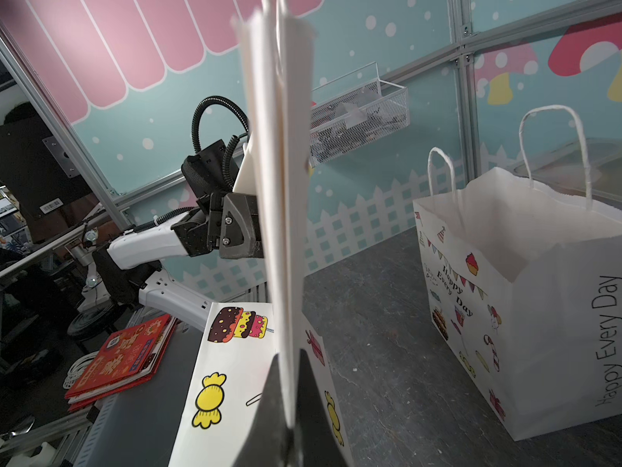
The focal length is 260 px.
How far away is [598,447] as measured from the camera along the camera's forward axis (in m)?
0.363

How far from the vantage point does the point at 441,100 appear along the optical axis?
2.535ft

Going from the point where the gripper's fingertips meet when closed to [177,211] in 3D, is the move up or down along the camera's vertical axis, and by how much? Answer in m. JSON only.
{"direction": "up", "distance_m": 0.084}

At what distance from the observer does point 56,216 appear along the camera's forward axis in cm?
70.8

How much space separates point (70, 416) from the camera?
653 mm

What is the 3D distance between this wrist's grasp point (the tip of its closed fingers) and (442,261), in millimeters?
373

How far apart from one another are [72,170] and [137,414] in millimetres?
658

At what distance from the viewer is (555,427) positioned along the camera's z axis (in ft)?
1.249

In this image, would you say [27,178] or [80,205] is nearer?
[27,178]

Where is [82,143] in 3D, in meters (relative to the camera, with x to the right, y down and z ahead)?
(-0.586, -0.215, 0.614)

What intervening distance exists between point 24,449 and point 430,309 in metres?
1.054

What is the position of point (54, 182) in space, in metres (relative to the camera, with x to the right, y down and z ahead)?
(-0.733, -0.135, 0.680)

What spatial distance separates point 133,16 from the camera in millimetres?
547

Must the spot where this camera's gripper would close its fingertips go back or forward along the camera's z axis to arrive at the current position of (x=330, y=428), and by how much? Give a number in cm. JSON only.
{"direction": "back", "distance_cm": 3.0}

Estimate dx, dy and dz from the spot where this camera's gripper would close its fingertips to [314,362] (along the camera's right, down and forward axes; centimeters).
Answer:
(0.9, -0.3, 0.4)

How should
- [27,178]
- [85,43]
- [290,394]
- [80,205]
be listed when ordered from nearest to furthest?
[290,394] < [85,43] < [27,178] < [80,205]

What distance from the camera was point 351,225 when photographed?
871mm

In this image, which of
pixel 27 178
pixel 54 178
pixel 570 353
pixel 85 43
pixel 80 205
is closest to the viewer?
pixel 570 353

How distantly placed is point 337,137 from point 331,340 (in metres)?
0.438

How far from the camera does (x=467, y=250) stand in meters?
0.331

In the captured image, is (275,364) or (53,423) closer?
(275,364)

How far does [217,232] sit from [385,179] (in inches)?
24.59

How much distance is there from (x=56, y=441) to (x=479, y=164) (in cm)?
137.1

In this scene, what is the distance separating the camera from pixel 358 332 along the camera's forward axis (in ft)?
2.007

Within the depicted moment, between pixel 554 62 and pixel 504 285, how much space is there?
0.552m

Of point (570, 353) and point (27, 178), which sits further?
point (27, 178)

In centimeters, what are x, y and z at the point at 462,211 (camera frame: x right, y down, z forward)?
(24.3, -3.5, 44.3)
